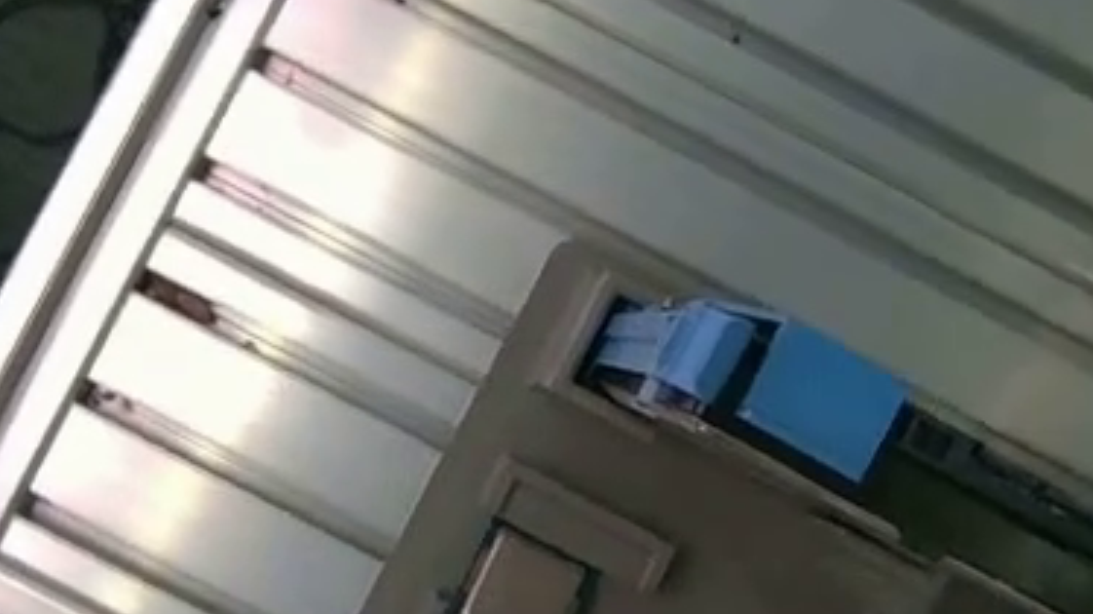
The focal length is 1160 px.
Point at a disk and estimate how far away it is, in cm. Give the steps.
Position in the image: (822, 402)
Edges: (762, 366), (883, 436)
Apparent size = √((883 − 762)² + (436 − 366)²) = 140 px
True size ≈ 2.6 cm
Distance from the camera = focal length × true size / apparent size = 1160 × 2.6 / 140 = 21.5 cm
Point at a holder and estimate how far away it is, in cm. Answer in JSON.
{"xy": [705, 577], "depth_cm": 36.3}
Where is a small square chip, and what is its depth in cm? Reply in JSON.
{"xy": [527, 589], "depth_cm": 35.4}
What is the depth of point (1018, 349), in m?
0.377
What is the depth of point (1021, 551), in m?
0.218
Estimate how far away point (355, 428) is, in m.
0.371
